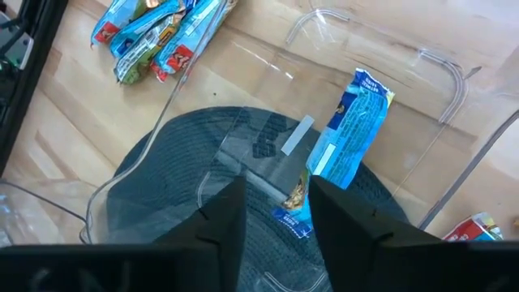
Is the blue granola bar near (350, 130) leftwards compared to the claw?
no
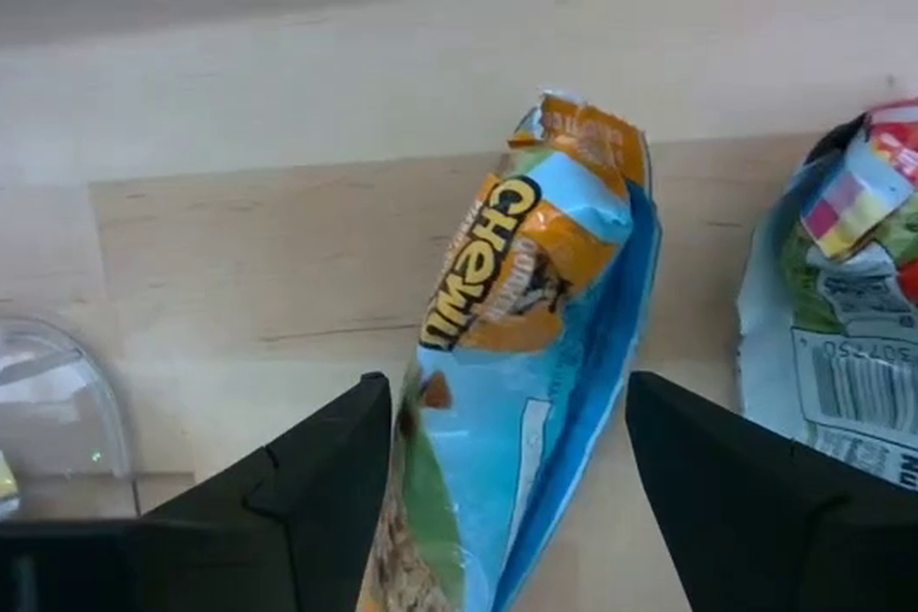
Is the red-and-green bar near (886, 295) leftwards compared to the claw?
no
